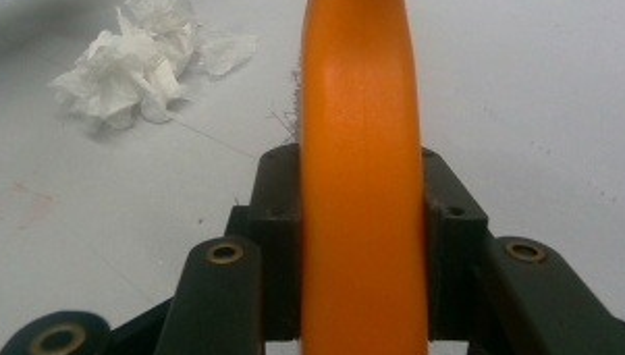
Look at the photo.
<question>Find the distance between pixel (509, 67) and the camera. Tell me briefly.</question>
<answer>Close to 26.0cm.</answer>
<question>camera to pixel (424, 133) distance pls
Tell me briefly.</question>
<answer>24.2cm.</answer>
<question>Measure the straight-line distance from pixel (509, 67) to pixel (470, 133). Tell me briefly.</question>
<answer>About 5.8cm apart.</answer>
